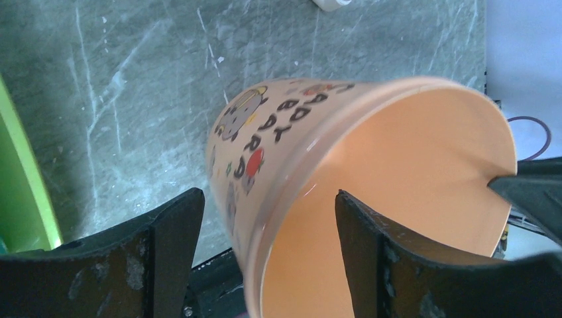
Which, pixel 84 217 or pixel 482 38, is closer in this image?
pixel 84 217

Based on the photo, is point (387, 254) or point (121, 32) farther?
point (121, 32)

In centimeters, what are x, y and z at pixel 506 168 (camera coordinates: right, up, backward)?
(18.7, -0.6, -23.3)

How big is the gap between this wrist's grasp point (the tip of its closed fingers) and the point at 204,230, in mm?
281

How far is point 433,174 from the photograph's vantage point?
28.1 cm

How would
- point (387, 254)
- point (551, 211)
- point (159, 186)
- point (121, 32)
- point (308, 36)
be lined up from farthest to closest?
point (308, 36)
point (159, 186)
point (121, 32)
point (551, 211)
point (387, 254)

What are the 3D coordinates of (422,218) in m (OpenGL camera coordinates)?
(0.145, -0.059, -0.290)

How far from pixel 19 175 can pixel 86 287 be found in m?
0.32

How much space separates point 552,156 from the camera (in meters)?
0.65

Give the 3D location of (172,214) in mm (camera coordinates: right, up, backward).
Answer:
(-40, -20, -106)

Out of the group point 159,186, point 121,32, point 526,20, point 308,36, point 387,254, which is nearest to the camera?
point 387,254

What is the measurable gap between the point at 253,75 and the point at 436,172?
252 millimetres

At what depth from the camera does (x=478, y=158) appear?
24.4cm

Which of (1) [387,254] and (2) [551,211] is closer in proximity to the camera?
(1) [387,254]

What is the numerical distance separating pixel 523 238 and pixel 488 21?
67.1cm

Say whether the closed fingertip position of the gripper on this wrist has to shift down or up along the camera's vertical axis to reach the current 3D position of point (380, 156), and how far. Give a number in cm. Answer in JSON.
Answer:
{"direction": "up", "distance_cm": 2.3}

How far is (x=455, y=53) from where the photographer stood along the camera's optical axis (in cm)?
58.2

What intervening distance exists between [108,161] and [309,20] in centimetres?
32.6

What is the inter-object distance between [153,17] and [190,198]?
0.28m

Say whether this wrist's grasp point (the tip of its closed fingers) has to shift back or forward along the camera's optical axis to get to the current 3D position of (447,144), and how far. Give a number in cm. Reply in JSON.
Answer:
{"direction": "forward", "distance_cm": 10.6}

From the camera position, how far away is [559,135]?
625 millimetres

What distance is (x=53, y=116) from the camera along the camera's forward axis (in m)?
0.29

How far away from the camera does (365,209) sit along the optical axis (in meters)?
0.11

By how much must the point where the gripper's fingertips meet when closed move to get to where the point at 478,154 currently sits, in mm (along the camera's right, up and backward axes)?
(175, 23, -92)

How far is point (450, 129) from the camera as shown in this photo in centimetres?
24.1

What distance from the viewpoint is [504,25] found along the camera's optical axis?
629 millimetres

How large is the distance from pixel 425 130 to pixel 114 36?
0.33 metres
